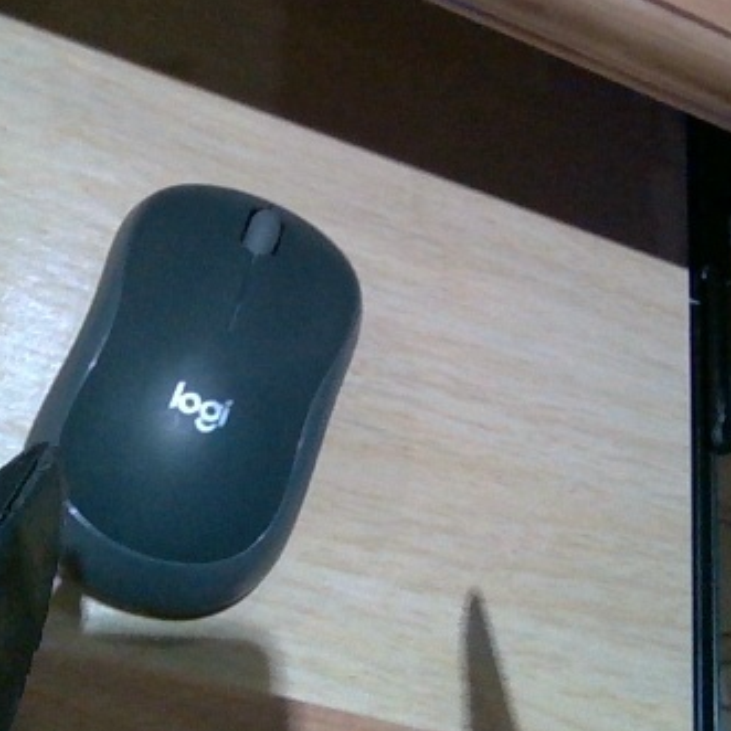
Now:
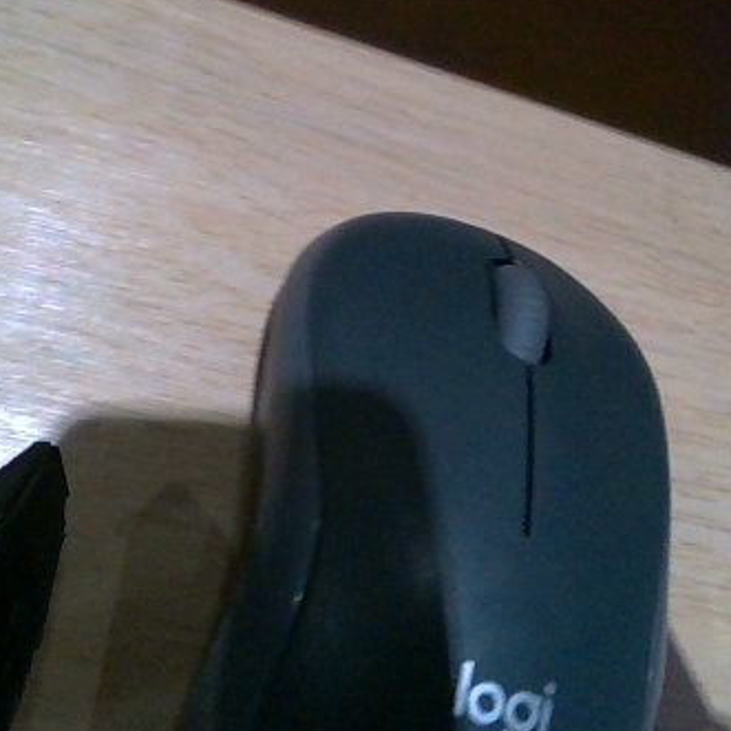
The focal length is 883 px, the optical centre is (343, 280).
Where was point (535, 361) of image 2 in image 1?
[263, 253]
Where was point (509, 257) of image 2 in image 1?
[268, 208]
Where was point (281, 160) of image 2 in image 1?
[145, 157]
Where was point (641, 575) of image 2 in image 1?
[303, 365]
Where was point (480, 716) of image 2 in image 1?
[185, 409]
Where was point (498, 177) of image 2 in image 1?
[293, 179]
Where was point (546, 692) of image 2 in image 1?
[227, 404]
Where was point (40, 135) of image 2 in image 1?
out of view
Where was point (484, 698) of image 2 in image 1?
[189, 400]
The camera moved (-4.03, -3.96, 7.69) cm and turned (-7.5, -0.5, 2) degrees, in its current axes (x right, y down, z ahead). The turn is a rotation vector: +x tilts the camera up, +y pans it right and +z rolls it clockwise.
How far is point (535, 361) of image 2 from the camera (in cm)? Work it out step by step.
In image 1: (263, 253)
Lens distortion: small
Corrected for the turn = (263, 253) rotated by (7.5, 0.5, -2) degrees = (267, 139)
Shift in x = 267 − 535 = -268 px
Pixels from centre = 267 − 343 = -76 px
Depth = (focal length × move right − pixels from centre × move ahead) ÷ shift = (883 × (-4.03) − (-76) × 7.69) ÷ (-268) = (-3558.49 − (-584.44)) ÷ (-268) = -2974.05 ÷ (-268) = 11.1 cm
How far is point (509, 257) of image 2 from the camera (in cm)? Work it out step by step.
In image 1: (268, 208)
Lens distortion: small
Corrected for the turn = (268, 208) rotated by (7.5, 0.5, -2) degrees = (270, 92)
Shift in x = 270 − 509 = -239 px
Pixels from centre = 270 − 343 = -73 px
Depth = (focal length × move right − pixels from centre × move ahead) ÷ shift = (883 × (-4.03) − (-73) × 7.69) ÷ (-239) = (-3558.49 − (-561.37)) ÷ (-239) = -2997.12 ÷ (-239) = 12.5 cm
